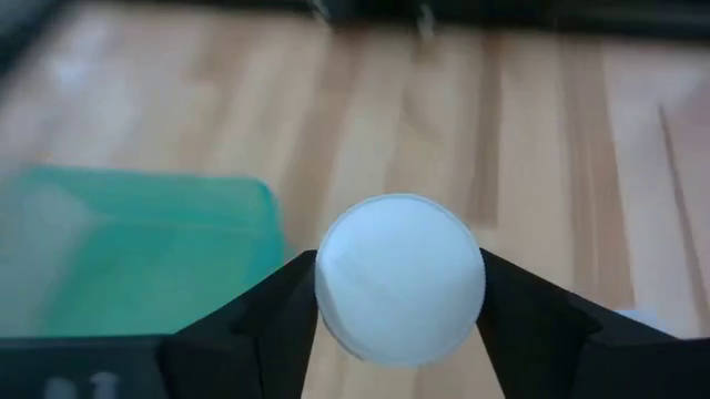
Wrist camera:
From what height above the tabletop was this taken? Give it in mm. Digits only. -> 245
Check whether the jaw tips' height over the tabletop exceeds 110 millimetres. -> yes
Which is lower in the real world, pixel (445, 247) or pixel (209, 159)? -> pixel (209, 159)
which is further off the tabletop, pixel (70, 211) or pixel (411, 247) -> pixel (411, 247)
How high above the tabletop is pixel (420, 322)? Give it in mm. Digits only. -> 150
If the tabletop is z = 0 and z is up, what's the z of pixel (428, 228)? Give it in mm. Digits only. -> 155
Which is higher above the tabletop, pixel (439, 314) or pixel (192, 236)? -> pixel (439, 314)
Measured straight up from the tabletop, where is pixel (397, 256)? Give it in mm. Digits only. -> 154
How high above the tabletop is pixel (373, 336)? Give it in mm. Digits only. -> 147
